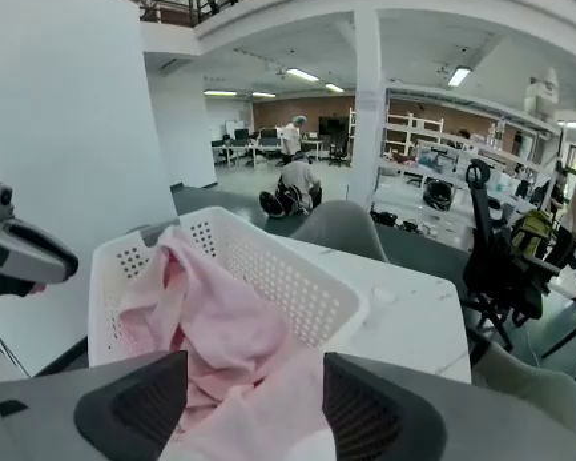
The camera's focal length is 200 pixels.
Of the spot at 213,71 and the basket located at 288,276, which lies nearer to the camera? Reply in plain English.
Of the two, the spot at 213,71 and the basket located at 288,276, the one nearest the camera is the basket located at 288,276.
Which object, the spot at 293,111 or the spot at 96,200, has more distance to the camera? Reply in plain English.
In this photo, of the spot at 293,111 and the spot at 96,200, the more distant one is the spot at 293,111.
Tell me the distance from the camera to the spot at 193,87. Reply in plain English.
Looking through the camera, the spot at 193,87 is about 13.4 ft away.
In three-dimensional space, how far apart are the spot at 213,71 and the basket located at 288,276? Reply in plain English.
The vector from the spot at 213,71 to the basket located at 288,276 has a length of 19.0 ft.
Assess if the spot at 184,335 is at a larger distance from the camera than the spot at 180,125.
No.
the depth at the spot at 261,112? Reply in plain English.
The spot at 261,112 appears at a camera distance of 21.2 ft.
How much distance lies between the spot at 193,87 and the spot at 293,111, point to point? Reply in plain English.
A string stretched from the spot at 193,87 to the spot at 293,111 would measure 11.3 ft.
